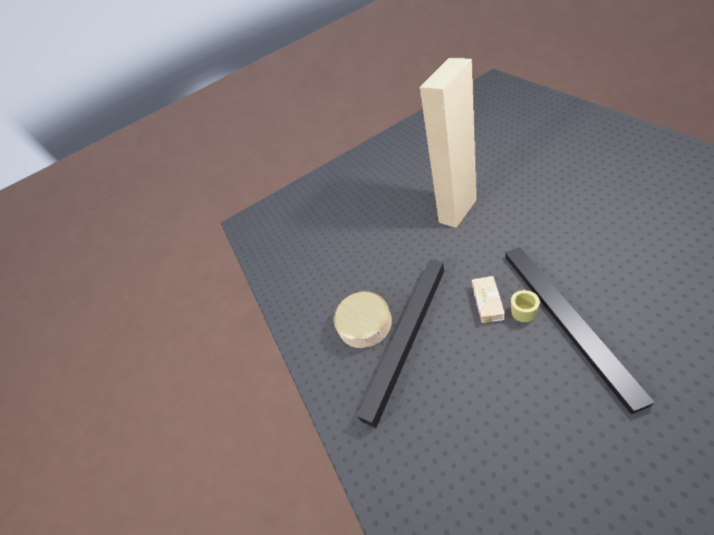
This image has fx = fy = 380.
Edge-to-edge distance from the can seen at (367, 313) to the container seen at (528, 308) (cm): 17.2
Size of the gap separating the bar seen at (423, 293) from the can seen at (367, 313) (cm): 1.9
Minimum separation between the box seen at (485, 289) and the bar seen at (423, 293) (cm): 5.1
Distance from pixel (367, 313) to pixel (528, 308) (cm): 23.0
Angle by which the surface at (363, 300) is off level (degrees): 0
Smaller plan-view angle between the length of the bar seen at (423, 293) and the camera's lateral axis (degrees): 63
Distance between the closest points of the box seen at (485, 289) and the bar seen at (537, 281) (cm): 4.1
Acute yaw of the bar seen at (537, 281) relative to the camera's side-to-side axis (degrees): 73
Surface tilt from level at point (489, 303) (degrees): 0
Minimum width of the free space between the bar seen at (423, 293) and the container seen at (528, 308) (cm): 11.3
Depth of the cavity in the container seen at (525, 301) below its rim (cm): 2.7
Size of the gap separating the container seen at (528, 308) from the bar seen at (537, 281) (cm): 1.2
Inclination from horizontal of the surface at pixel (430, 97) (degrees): 90
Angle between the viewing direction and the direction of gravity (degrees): 42
